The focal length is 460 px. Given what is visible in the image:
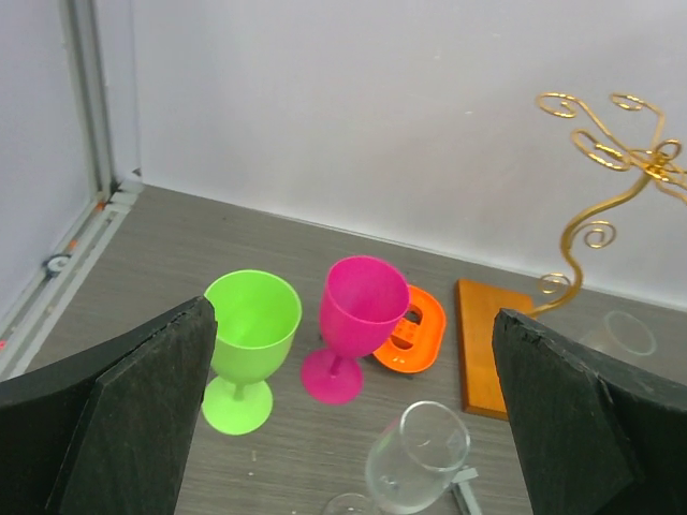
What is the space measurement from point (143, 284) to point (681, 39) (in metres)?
0.715

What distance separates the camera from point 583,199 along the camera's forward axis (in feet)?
2.283

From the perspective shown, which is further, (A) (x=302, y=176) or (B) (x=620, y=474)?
(A) (x=302, y=176)

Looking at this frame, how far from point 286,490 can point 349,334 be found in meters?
0.170

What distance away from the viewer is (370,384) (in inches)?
22.00

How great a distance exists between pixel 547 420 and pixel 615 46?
600 millimetres

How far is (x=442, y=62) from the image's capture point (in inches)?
22.45

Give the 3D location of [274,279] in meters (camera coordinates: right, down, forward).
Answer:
(-0.062, 0.020, 0.424)

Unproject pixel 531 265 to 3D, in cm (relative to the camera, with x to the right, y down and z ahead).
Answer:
(33.1, 1.4, 79.8)

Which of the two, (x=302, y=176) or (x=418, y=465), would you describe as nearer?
(x=418, y=465)

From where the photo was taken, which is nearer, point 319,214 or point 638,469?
point 638,469

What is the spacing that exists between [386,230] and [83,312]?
443mm

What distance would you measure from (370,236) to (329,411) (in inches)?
12.34

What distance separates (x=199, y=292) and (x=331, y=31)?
35.9 centimetres

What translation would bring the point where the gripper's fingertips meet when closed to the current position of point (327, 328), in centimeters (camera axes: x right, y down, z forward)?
(-1.8, 5.0, 30.1)

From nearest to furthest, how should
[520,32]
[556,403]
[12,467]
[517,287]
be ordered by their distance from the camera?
[12,467]
[556,403]
[520,32]
[517,287]

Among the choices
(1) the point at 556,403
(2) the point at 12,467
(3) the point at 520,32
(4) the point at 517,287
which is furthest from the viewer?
(4) the point at 517,287

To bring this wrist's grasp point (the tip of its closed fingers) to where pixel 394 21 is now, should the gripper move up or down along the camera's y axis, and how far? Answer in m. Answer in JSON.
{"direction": "up", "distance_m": 0.296}

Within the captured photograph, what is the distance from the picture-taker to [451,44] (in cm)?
55.5

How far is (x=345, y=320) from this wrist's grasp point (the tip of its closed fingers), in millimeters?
275

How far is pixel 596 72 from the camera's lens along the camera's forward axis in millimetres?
565

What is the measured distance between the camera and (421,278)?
2.323 feet

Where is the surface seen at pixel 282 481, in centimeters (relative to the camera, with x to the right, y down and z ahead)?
(-6.0, 22.2, 46.0)

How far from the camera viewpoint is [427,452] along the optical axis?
310 mm

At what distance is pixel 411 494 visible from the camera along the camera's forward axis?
0.306 m

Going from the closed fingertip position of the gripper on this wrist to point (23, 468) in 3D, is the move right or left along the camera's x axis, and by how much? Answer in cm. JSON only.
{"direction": "left", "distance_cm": 4.8}

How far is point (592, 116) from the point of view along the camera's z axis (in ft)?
1.907
